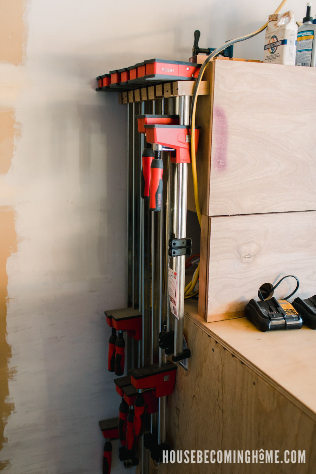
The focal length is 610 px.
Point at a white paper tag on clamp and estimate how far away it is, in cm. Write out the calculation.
Location: (173, 292)
Opposite edges: (170, 268), (178, 320)
Size in pixels = sqrt((178 - 170)^2 + (320 - 268)^2) = 53 px
True size: about 19.6 cm
Depth = focal length * true size / size in pixels = 610 * 19.6 / 53 = 225.6 cm
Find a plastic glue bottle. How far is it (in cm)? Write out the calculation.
Location: (281, 39)
Opposite edges: (278, 63), (283, 13)
Size in pixels = sqrt((283 - 278)^2 + (63 - 13)^2) = 50 px
True size: about 18.2 cm
Depth = focal length * true size / size in pixels = 610 * 18.2 / 50 = 222.0 cm
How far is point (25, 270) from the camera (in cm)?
253.3
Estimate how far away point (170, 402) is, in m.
2.499
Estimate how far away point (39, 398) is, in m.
2.672
